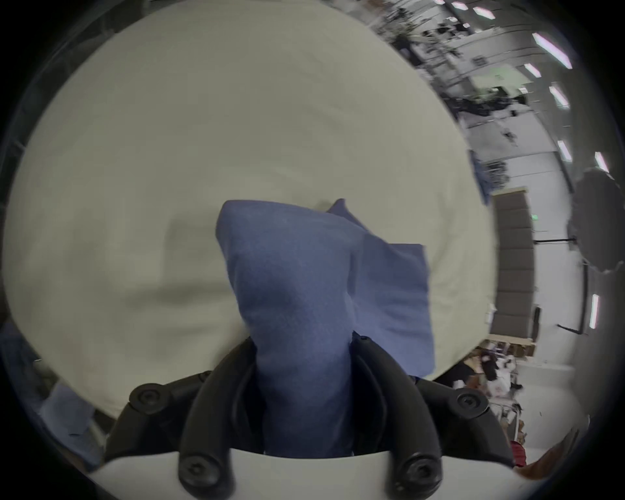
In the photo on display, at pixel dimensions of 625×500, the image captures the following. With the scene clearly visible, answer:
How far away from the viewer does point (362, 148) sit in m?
0.196

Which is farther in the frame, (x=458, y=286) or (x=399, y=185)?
(x=458, y=286)

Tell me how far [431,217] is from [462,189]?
33.2 cm

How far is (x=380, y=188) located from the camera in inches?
8.12

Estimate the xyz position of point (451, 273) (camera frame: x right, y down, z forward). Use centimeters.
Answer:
(30.2, 4.9, 32.5)

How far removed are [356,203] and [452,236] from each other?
298mm

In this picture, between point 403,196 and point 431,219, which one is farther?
point 431,219

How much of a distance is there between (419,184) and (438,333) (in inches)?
11.56

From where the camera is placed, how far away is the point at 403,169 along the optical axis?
239mm

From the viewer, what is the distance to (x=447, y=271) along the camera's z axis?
1.010 ft

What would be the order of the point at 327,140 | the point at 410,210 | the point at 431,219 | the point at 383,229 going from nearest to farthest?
the point at 327,140 → the point at 383,229 → the point at 410,210 → the point at 431,219

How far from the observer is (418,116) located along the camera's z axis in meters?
0.314

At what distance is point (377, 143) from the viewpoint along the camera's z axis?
0.214 metres

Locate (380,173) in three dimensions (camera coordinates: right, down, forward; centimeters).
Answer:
(8.5, -9.7, 20.9)

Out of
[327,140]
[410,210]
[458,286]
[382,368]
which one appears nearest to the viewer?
[382,368]

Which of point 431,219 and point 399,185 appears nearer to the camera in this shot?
point 399,185

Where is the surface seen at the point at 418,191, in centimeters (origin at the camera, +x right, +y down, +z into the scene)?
(17.2, -9.5, 25.8)

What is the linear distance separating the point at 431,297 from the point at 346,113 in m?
0.309

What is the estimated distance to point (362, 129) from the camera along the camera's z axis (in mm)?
201

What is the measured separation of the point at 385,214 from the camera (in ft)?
0.683

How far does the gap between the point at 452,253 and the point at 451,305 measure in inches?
4.76

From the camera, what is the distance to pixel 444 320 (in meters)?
0.309

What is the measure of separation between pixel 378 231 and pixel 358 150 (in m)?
0.099
